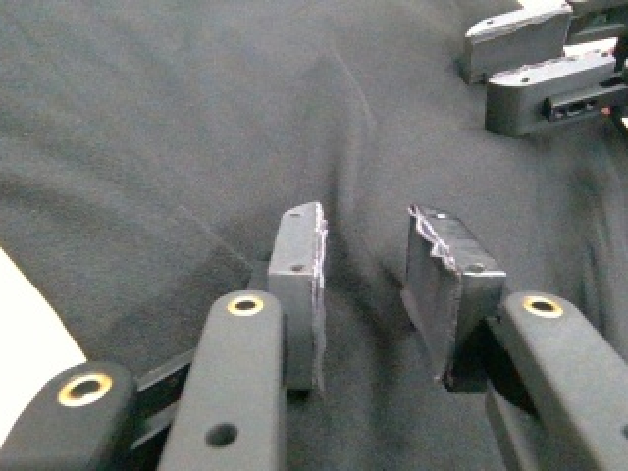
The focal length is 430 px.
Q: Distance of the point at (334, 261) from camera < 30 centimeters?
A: yes
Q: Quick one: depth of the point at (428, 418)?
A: 11.7 centimeters
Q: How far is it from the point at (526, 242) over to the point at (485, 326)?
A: 10.4 centimeters
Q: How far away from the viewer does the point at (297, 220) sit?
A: 9.5 centimeters
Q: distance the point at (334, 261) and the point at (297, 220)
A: 2.1 centimeters
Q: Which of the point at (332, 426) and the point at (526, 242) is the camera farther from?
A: the point at (526, 242)
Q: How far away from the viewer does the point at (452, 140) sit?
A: 17.2 centimeters
